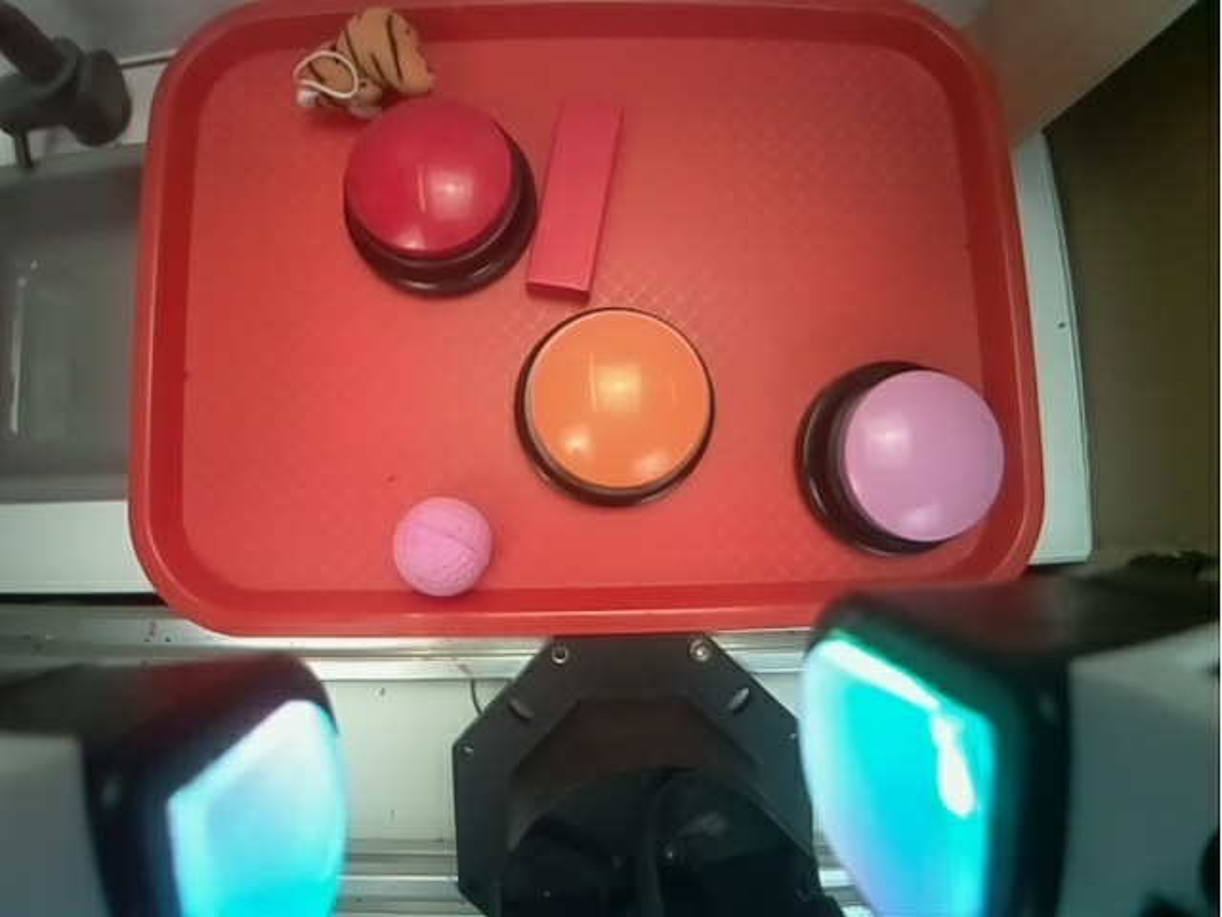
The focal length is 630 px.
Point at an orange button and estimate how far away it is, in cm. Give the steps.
Position in the image: (615, 402)
Edge pixels: (527, 449), (702, 362)
Apparent size = √((702 - 527)² + (449 - 362)²) = 195 px
Actual size ≈ 8.0 cm
Depth = focal length × actual size / apparent size = 630 × 8.0 / 195 = 25.8 cm
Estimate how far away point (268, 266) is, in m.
0.28
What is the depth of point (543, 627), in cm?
26.7
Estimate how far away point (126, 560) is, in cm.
27.9
